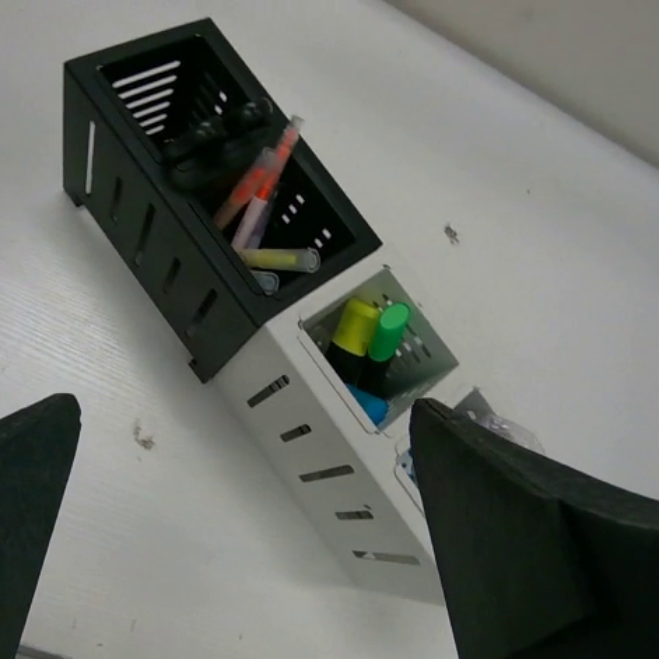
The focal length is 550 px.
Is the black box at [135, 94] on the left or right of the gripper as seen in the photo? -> From the hand's current position, the black box at [135, 94] is to the left.
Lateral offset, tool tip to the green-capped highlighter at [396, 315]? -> The left/right displacement of the green-capped highlighter at [396, 315] relative to the tool tip is 8.5 cm to the right.
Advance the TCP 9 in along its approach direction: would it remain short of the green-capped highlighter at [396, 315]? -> No.
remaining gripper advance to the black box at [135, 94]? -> The approach-axis offset between the TCP and the black box at [135, 94] is 26.6 cm.
